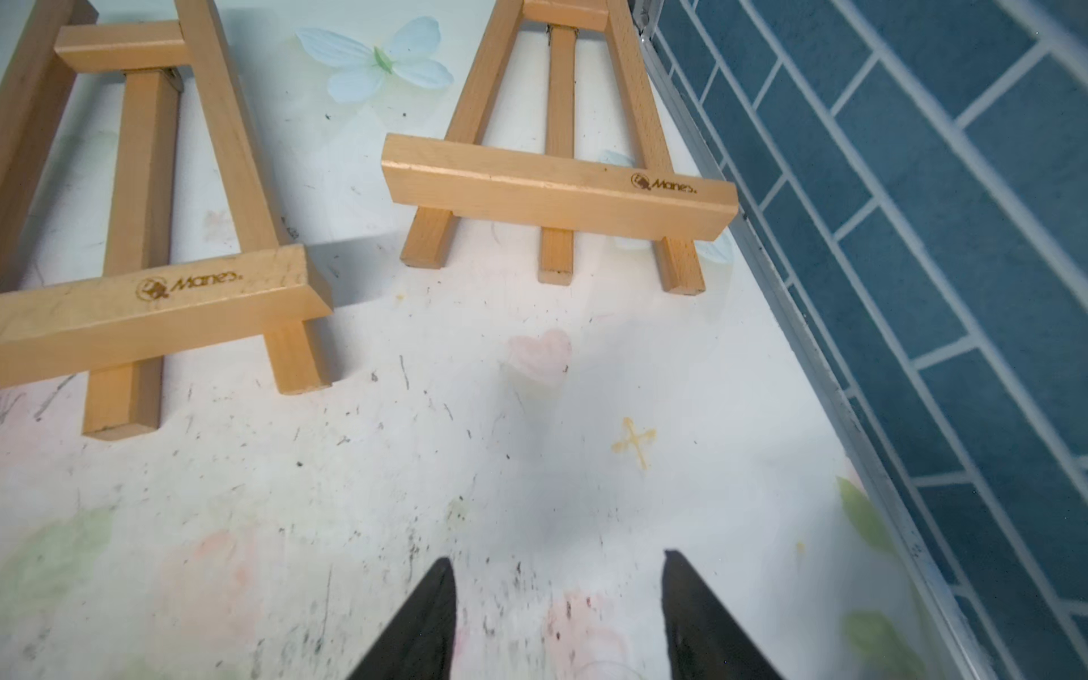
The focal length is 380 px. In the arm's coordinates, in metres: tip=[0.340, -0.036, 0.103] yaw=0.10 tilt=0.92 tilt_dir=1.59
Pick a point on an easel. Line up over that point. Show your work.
Easel: at (103, 327)
Spot straight below the gripper: (530, 562)
Gap right in the image ≈ -0.173 m
Gap up in the image ≈ 0.077 m
Image right, in the arm's axes = (cos(yaw), sin(yaw)) = (cos(0.10), sin(0.10)) = (0.995, 0.100)
Image up, in the arm's axes = (-sin(yaw), cos(yaw)) = (-0.100, 0.995)
Move = gap right * image right + gap up * image up = -0.173 * (0.995, 0.100) + 0.077 * (-0.100, 0.995) = (-0.180, 0.059) m
Goal = tip + move = (0.340, -0.036) + (-0.180, 0.059) = (0.160, 0.023) m
Distance to move = sqrt((-0.180)^2 + 0.059^2) = 0.189 m
Lined up already (within 0.02 m)? 0.189 >= 0.02, so no
